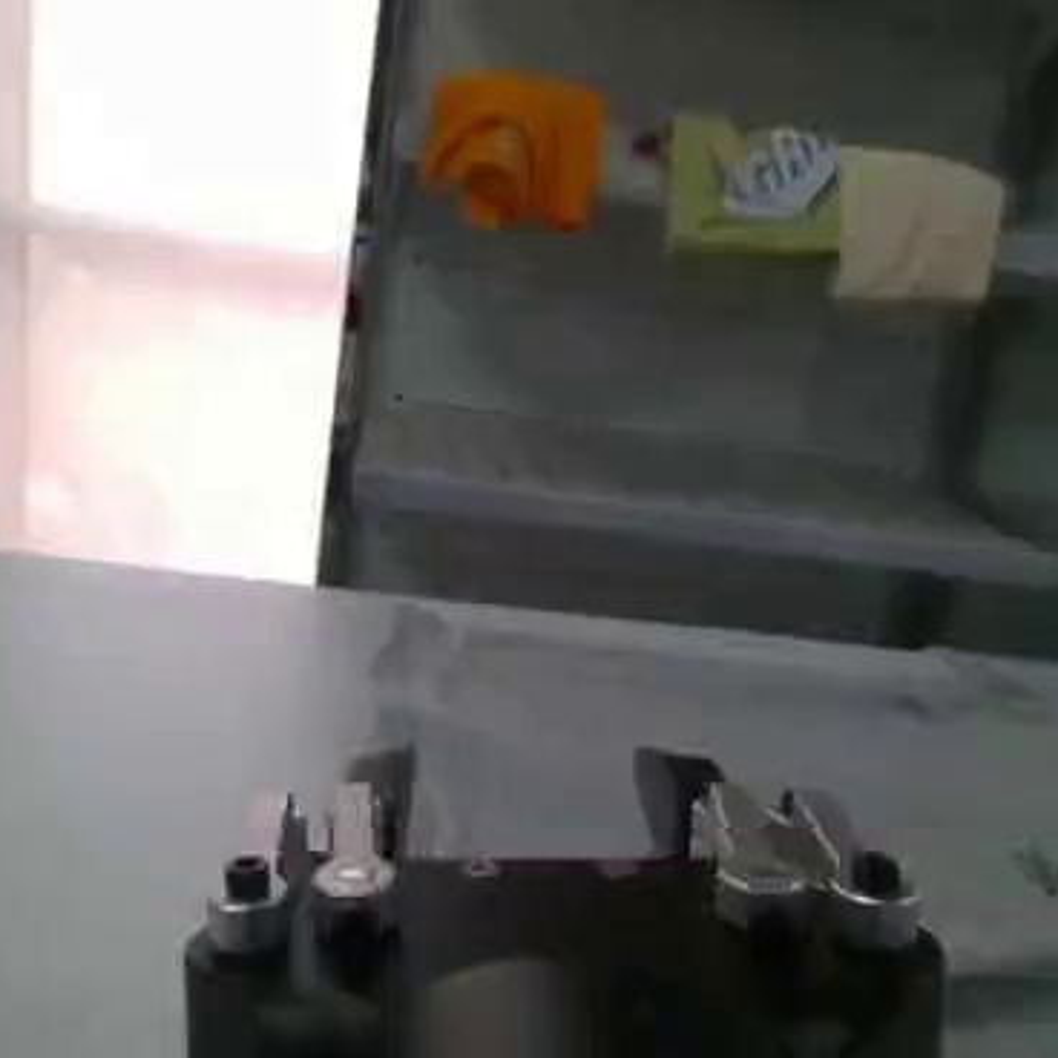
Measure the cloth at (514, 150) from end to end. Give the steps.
True size ≈ 17.7 cm
Opposite edges: (427, 142), (599, 159)
Size in the image = √((599 - 427)² + (159 - 142)²) = 173 px
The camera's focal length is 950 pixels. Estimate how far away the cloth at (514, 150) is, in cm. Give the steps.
Depth = focal length × true size / size in the image = 950 × 17.7 / 173 = 97.2 cm
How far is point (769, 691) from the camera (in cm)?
49.1
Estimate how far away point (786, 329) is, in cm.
143.0
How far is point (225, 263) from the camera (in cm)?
152.3
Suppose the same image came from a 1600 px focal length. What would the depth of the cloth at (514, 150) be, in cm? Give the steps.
Depth = focal length × true size / size in the image = 1600 × 17.7 / 173 = 163.7 cm
